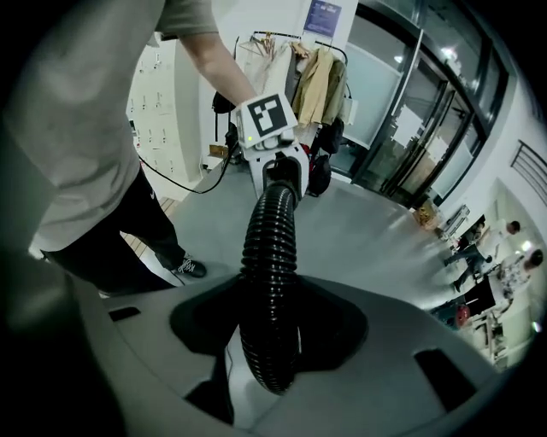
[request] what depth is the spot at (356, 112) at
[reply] 1.326 m
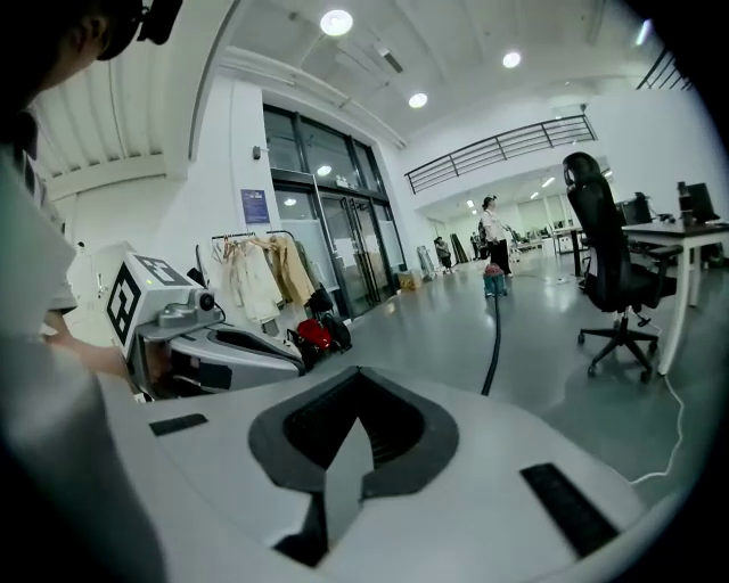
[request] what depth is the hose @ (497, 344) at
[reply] 1.217 m
